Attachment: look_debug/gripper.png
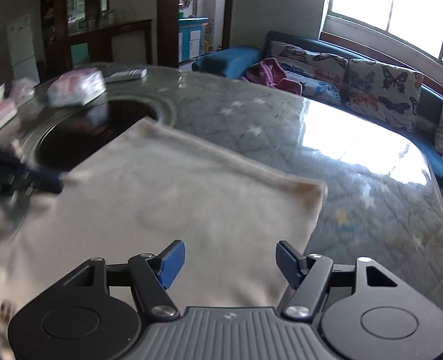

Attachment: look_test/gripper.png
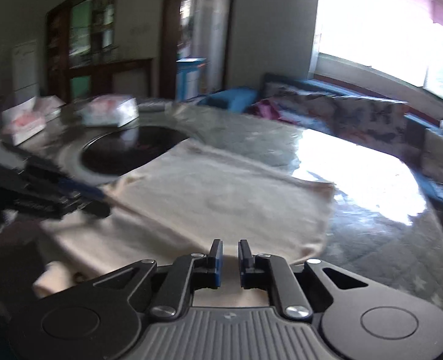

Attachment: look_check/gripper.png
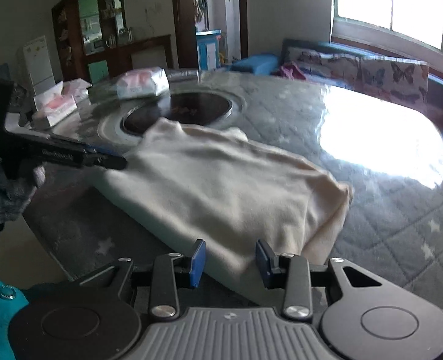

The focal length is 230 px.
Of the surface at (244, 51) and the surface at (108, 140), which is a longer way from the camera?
the surface at (244, 51)
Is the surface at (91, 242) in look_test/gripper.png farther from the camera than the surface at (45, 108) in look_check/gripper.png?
no
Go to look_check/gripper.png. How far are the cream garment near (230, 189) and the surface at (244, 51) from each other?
218.5 cm
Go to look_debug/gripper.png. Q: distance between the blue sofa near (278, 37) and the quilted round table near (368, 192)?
174.9 cm
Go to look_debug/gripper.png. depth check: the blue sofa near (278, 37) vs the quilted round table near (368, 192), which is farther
the blue sofa
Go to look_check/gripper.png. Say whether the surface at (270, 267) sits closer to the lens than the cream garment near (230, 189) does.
yes
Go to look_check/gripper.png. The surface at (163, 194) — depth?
22.4 cm
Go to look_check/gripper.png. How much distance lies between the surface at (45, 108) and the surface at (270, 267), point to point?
68.2 cm
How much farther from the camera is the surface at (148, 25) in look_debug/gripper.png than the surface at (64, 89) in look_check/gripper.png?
140.5 cm
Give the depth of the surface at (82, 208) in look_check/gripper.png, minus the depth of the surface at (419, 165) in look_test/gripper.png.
-110.1 cm
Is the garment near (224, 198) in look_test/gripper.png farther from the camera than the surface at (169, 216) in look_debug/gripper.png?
yes
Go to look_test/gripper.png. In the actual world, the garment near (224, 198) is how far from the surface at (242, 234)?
6.4 cm
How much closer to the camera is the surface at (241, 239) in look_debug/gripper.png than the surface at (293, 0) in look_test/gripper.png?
129.3 cm
